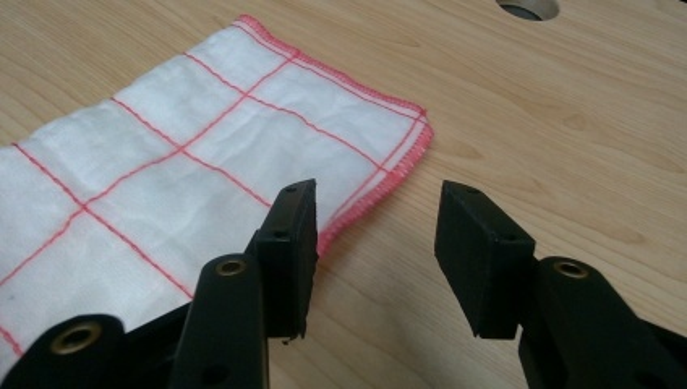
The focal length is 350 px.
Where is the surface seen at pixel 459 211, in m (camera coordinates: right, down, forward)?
(0.027, 0.004, 0.082)

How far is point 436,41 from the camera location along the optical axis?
0.23 m

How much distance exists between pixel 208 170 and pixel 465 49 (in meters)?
0.18

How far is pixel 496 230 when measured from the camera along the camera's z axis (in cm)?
7.1

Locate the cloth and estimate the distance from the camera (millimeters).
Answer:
[187, 170], 155 millimeters

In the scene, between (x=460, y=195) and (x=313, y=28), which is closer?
(x=460, y=195)

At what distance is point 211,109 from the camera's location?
17.8cm

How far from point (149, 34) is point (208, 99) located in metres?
0.08

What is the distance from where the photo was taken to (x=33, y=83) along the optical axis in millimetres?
190

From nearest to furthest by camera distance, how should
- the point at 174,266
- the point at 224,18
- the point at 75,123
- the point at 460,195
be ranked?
the point at 460,195, the point at 174,266, the point at 75,123, the point at 224,18

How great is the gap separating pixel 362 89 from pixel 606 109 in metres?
0.15

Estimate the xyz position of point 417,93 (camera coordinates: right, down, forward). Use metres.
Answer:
(0.043, -0.059, 0.206)

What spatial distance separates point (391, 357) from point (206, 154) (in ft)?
0.39

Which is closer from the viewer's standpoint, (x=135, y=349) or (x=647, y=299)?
(x=135, y=349)

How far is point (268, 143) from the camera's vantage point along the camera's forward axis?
0.17 m

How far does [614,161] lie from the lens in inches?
7.43

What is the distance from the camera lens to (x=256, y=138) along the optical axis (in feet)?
0.55

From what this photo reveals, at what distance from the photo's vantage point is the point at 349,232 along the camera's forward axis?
0.16 meters
